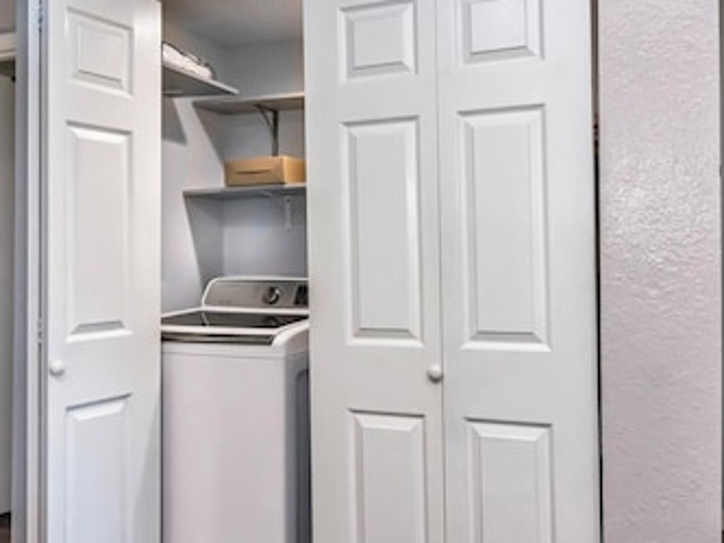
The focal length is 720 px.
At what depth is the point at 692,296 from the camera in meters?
1.70

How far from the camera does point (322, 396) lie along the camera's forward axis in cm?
207

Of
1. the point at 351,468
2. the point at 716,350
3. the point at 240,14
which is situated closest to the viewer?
the point at 716,350

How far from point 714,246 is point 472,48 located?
0.78 meters

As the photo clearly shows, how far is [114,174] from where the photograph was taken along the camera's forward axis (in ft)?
7.12

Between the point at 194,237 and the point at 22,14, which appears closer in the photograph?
the point at 22,14

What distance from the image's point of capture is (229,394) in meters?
2.30

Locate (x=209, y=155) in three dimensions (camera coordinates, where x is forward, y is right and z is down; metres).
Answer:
(3.28, -0.69, -0.53)

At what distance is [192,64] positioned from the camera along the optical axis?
270cm

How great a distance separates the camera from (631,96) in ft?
5.70

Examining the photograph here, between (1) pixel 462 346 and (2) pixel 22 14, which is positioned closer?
(1) pixel 462 346

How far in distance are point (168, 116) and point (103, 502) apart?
1.60 metres

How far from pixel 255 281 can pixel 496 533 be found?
161cm

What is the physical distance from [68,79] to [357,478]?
138 cm

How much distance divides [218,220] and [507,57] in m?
1.83

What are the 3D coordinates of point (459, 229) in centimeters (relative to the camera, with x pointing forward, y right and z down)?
(192, 26, -11)

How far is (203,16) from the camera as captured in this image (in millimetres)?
2945

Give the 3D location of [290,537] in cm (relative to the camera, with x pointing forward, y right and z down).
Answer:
(225, -23, 83)

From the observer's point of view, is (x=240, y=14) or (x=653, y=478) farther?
(x=240, y=14)

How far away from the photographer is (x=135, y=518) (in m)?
2.24

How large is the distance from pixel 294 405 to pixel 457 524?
652mm

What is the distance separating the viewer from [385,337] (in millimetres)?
2001

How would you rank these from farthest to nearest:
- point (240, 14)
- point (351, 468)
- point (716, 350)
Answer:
1. point (240, 14)
2. point (351, 468)
3. point (716, 350)
